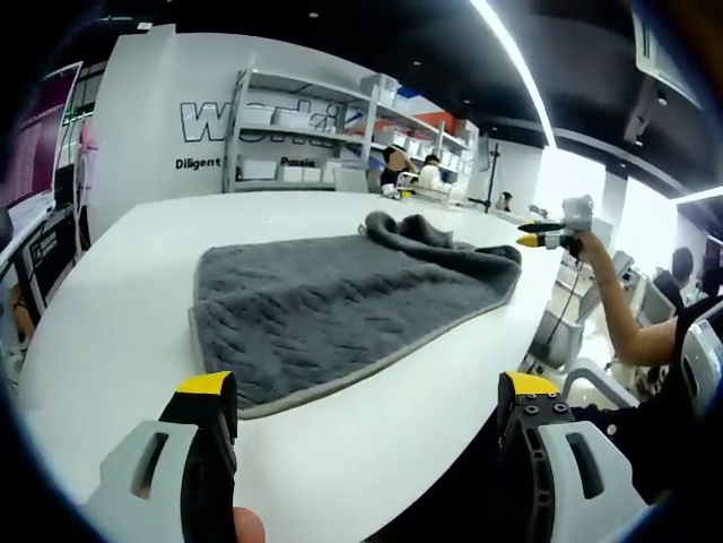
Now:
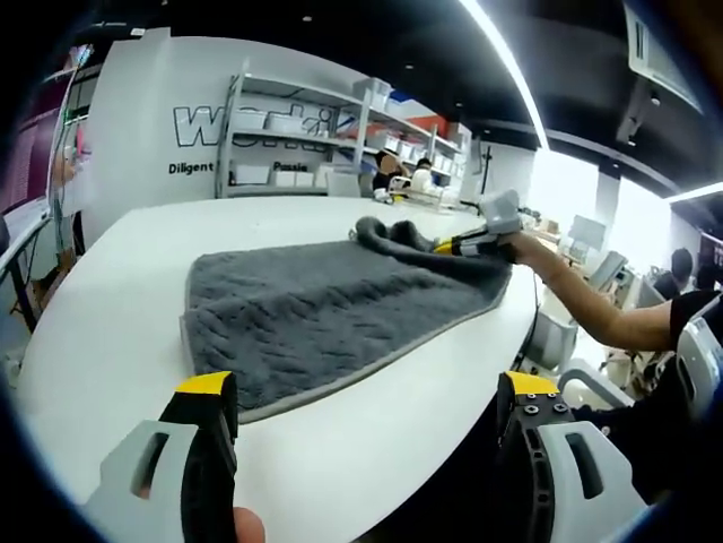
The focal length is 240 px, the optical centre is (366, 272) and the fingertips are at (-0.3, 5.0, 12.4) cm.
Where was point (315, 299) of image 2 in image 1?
[328, 292]
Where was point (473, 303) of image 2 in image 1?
[484, 299]
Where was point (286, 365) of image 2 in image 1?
[298, 358]
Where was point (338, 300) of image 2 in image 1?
[350, 293]
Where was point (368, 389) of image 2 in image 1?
[379, 384]
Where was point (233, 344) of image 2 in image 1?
[243, 336]
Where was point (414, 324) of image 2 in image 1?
[425, 318]
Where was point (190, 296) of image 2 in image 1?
[199, 289]
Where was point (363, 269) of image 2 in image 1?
[373, 264]
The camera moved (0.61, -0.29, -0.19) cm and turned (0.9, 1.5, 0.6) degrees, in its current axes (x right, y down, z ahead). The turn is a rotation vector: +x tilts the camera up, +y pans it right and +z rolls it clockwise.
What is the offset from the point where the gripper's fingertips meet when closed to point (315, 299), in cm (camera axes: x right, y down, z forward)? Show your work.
Same point in image 1: (328, 292)
Lens distortion: small
Without the rotation = (328, 292) rotated by (-0.9, -1.5, -0.6) degrees = (322, 296)
Shift in x = 322 - 315 = 7 px, too small to triangulate
Depth by eye ≈ 25.1 cm
Right of the camera = (x - centre x) * depth / focal length = (315 - 366) * 25.1 / 240 = -5.3 cm
Down from the camera = (y - centre y) * depth / focal length = (299 - 272) * 25.1 / 240 = 2.8 cm
From the fingertips = (right, down, depth) - fingertips = (-5.3, 2.8, 25.1) - (-0.3, 5.0, 12.4) = (-5.0, -2.2, 12.7) cm
Between the fingers? no
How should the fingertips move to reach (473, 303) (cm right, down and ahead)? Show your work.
Same point in image 1: (484, 299)
Lens distortion: small
Without the rotation = (484, 299) rotated by (-0.9, -1.5, -0.6) degrees = (477, 301)
Shift in x = 477 - 473 = 4 px, too small to triangulate
Depth by eye ≈ 32.6 cm
Right of the camera ≈ 15.9 cm
Down from the camera ≈ 4.6 cm
From the fingertips = (right, down, depth) - fingertips = (15.9, 4.6, 32.6) - (-0.3, 5.0, 12.4) = (16.2, -0.4, 20.2) cm
Between the fingers? no
